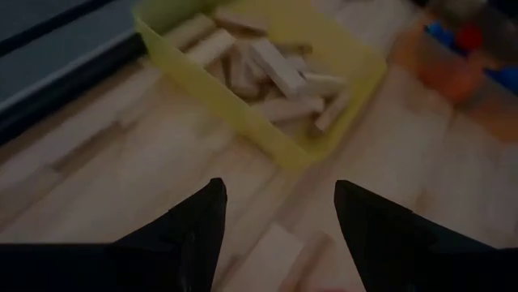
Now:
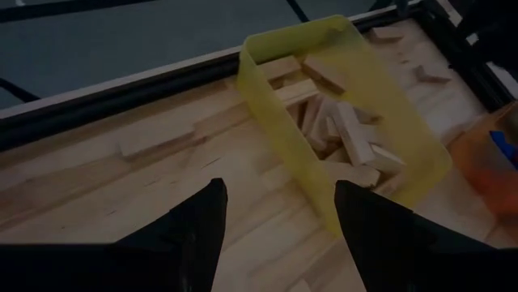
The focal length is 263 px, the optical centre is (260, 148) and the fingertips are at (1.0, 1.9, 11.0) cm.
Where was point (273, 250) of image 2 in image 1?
[236, 203]
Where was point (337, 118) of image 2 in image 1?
[259, 60]
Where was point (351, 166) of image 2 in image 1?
[287, 100]
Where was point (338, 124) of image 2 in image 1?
[262, 65]
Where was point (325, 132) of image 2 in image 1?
[252, 77]
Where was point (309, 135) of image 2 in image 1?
[239, 85]
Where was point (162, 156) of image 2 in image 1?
[94, 153]
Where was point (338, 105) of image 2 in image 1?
[256, 47]
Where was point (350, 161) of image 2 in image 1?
[284, 95]
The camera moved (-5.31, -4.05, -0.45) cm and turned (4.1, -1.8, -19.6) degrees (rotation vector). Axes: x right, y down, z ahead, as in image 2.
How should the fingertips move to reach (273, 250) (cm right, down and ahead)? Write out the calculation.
Match in image 1: (236, 203)
Lens distortion: small
With the camera's turn undone = (236, 203) rotated by (-4.1, 1.8, 19.6) degrees = (223, 212)
Shift in x = 223 − 273 = -50 px
Pixels from centre = 223 − 260 = -37 px
Depth = (focal length × move right − pixels from centre × move ahead) ÷ shift = (263 × (-5.31) − (-37) × (-0.45)) ÷ (-50) = (-1396.53 − 16.65) ÷ (-50) = -1413.18 ÷ (-50) = 28.3 cm
Right of the camera = (x − centre x) × depth ÷ focal length = (273 − 260) × 28.3 ÷ 263 = 1.4 cm
Down from the camera = (y − centre y) × depth ÷ focal length = (250 − 148) × 28.3 ÷ 263 = 11.0 cm
From the fingertips = (right, down, depth) − fingertips = (1.4, 11.0, 28.3) − (1.0, 1.9, 11.0) = (0.4, 9.1, 17.3) cm
Between the fingers? no
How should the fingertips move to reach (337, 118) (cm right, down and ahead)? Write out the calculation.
Match in image 1: (259, 60)
Lens distortion: small
With the camera's turn undone = (259, 60) rotated by (-4.1, 1.8, 19.6) degrees = (293, 86)
Shift in x = 293 − 337 = -44 px
Pixels from centre = 293 − 260 = 33 px
Depth = (focal length × move right − pixels from centre × move ahead) ÷ shift = (263 × (-5.31) − 33 × (-0.45)) ÷ (-44) = (-1396.53 − (-14.85)) ÷ (-44) = -1381.68 ÷ (-44) = 31.4 cm
Right of the camera = (x − centre x) × depth ÷ focal length = (337 − 260) × 31.4 ÷ 263 = 9.2 cm
Down from the camera = (y − centre y) × depth ÷ focal length = (118 − 148) × 31.4 ÷ 263 = -3.6 cm
From the fingertips = (right, down, depth) − fingertips = (9.2, -3.6, 31.4) − (1.0, 1.9, 11.0) = (8.2, -5.5, 20.4) cm
Between the fingers? no
